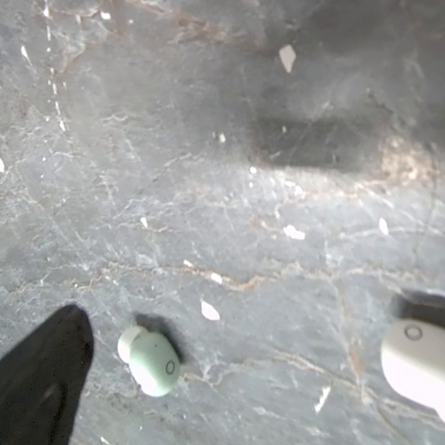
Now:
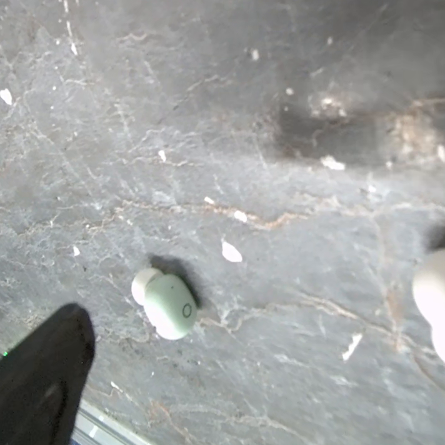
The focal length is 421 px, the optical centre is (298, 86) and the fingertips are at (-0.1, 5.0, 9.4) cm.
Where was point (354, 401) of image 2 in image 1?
out of view
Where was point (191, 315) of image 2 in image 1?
[175, 371]
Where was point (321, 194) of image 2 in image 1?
[286, 259]
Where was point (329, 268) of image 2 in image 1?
[297, 326]
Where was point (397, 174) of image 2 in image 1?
[348, 243]
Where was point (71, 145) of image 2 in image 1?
[60, 210]
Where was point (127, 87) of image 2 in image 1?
[110, 161]
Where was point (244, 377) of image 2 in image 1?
[227, 429]
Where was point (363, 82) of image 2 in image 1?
[314, 164]
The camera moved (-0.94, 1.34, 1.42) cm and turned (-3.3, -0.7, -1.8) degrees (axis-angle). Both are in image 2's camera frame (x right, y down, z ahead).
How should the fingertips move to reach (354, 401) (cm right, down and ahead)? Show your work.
In image 1: out of view, so can't triangulate
Depth by eye: about 13.5 cm
Right of the camera: about 1.8 cm
Down from the camera: about 9.5 cm
From the fingertips = (right, down, depth) - fingertips = (1.8, 9.5, 13.5) - (-0.1, 5.0, 9.4) = (1.9, 4.5, 4.1) cm
Between the fingers? no
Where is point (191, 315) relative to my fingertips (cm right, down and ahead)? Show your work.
In image 1: (175, 371)
Lens distortion: small, but non-square pixels can throw off triangulation
Depth by eye: about 15.2 cm
Right of the camera: about -3.8 cm
Down from the camera: about 7.7 cm
From the fingertips = (right, down, depth) - fingertips = (-3.8, 7.7, 15.2) - (-0.1, 5.0, 9.4) = (-3.7, 2.7, 5.8) cm
Between the fingers? no
